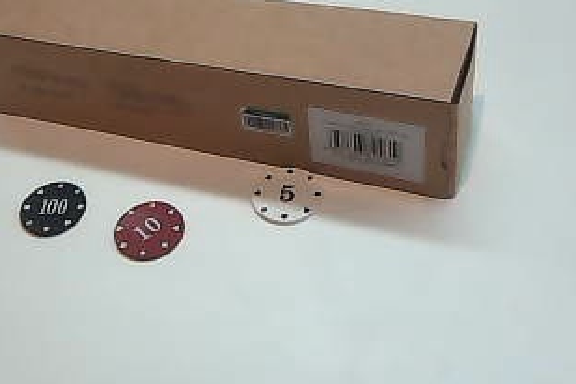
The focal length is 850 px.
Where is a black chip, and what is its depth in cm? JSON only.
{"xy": [54, 211], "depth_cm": 48.0}
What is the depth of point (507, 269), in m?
0.402
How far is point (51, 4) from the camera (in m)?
0.514
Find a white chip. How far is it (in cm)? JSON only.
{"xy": [286, 198], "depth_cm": 45.5}
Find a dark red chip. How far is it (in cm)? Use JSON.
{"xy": [151, 232], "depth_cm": 45.5}
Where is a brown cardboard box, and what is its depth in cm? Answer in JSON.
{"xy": [222, 79], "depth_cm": 44.8}
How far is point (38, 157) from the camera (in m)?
0.516
